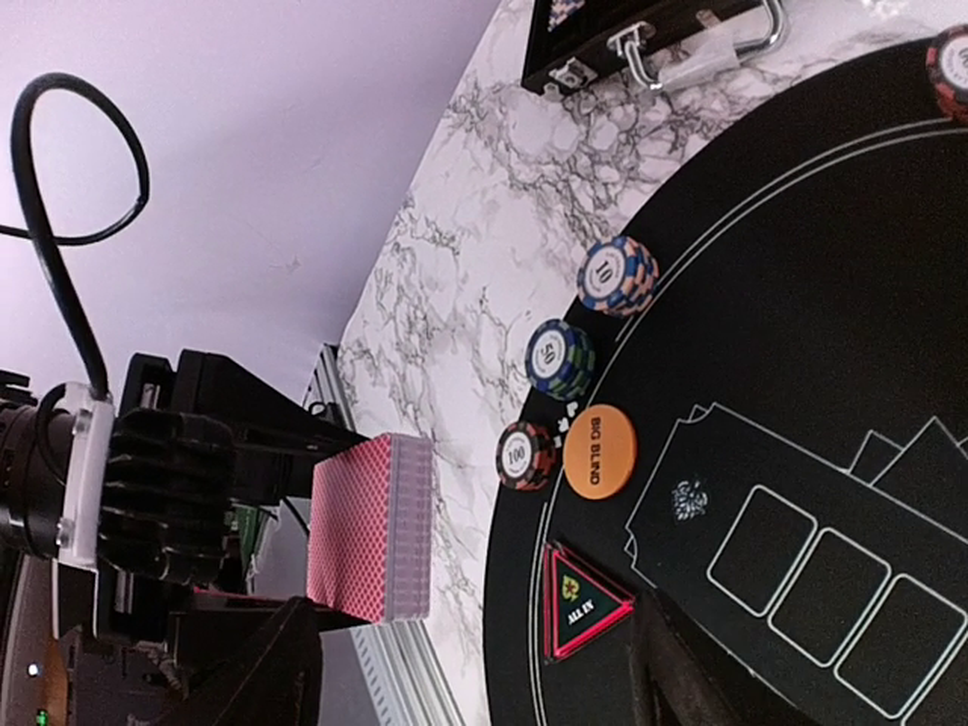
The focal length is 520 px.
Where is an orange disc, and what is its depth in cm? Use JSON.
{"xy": [599, 445], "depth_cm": 25.9}
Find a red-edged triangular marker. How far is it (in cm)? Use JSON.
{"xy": [586, 604], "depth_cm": 23.9}
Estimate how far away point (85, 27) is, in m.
0.379
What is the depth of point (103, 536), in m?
0.079
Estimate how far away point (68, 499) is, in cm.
8.8
